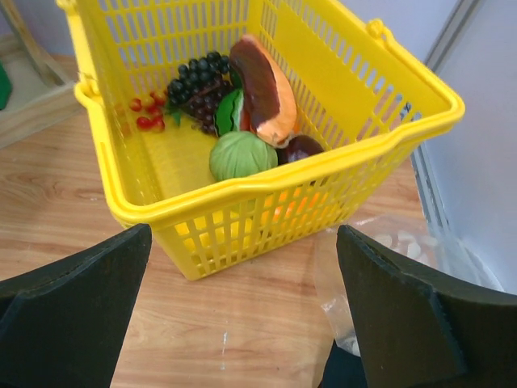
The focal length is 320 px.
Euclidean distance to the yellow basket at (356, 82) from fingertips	321 millimetres.
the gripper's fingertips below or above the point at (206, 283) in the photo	Above.
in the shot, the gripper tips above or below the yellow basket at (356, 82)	Below.
